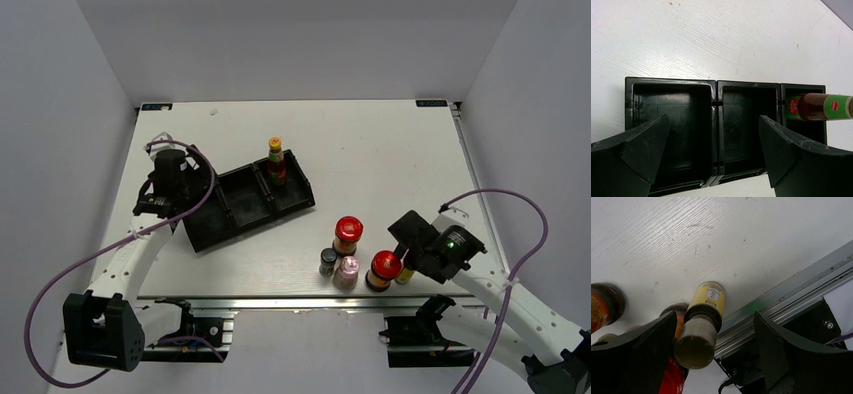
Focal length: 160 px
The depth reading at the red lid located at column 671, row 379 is 14 cm.
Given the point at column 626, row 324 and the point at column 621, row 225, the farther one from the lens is the point at column 626, row 324.
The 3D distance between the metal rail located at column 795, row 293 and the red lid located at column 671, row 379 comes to 21 cm.
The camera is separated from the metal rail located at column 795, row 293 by 25 cm.
